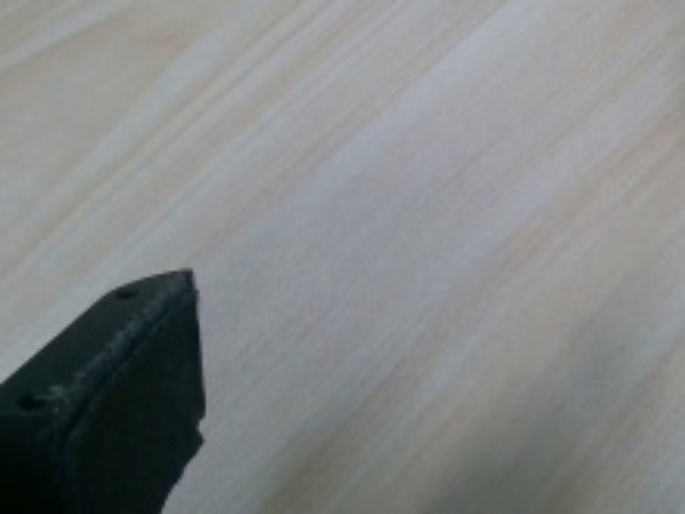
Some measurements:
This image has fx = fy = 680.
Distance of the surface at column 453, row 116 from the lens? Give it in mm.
158 millimetres.

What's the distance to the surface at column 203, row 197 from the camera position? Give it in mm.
154 millimetres.

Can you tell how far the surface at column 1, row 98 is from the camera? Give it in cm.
16.9 centimetres.

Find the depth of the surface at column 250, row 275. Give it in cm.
14.6 centimetres.

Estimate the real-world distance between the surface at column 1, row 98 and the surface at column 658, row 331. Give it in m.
0.159 metres.

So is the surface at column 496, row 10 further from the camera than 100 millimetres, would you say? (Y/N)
Y.

